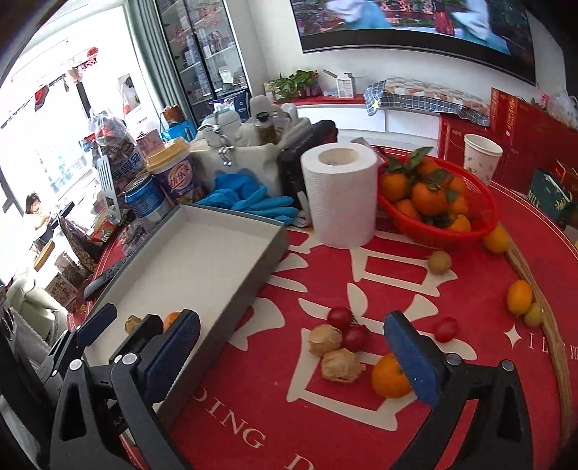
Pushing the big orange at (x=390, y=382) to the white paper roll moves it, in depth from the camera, farther
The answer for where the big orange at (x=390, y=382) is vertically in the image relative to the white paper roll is down.
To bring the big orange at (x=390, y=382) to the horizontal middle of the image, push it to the left.
